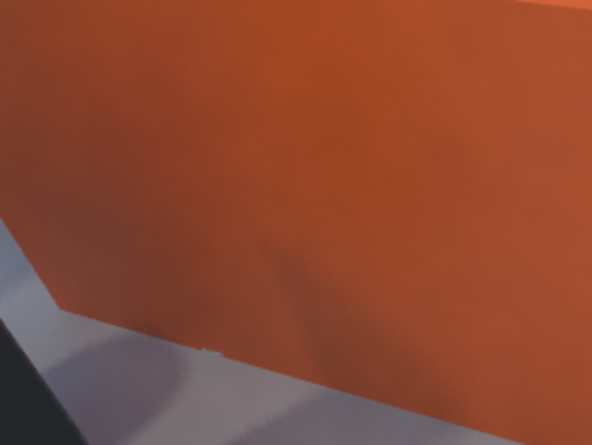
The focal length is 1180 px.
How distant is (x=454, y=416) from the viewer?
1.640 feet

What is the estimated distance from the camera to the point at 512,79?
1.138ft

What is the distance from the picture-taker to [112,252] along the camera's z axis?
0.564 meters

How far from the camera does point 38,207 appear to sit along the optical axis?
1.880ft

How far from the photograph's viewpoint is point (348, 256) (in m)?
0.460
